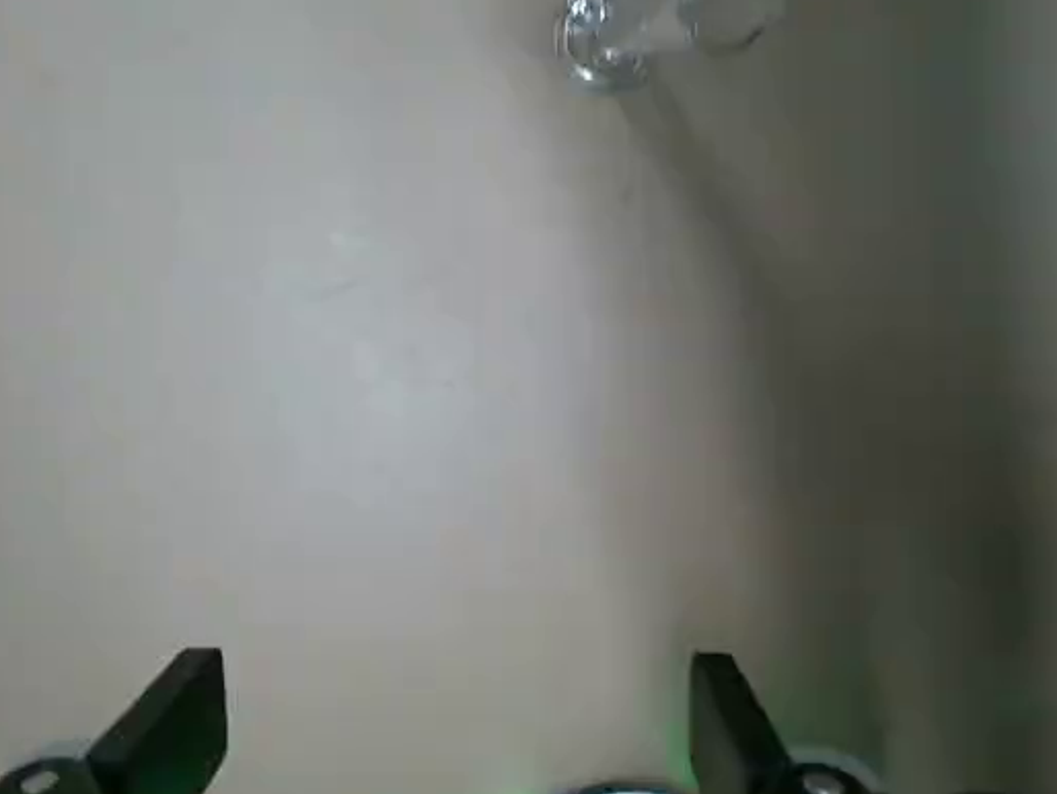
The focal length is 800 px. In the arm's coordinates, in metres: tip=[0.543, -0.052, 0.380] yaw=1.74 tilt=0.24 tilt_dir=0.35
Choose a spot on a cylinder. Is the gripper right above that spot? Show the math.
Cylinder: at (650, 25)
Going straight down, the gripper lands at: (475, 273)
Offset right in the picture ≈ 0.105 m
Offset up in the picture ≈ 0.145 m
Picture right, in the arm's axes = (cos(yaw), sin(yaw)) = (cos(1.74), sin(1.74)) = (-0.168, 0.986)
Picture up, in the arm's axes = (-sin(yaw), cos(yaw)) = (-0.986, -0.168)
Move = offset right × picture right + offset up × picture up = 0.105 × (-0.168, 0.986) + 0.145 × (-0.986, -0.168) = (-0.161, 0.079) m
Target = tip + move = (0.543, -0.052) + (-0.161, 0.079) = (0.382, 0.027) m
Length of the move = √((-0.161)² + 0.079²) = 0.179 m
Lined up (within 0.02 m)? 0.179 ≥ 0.02, so no
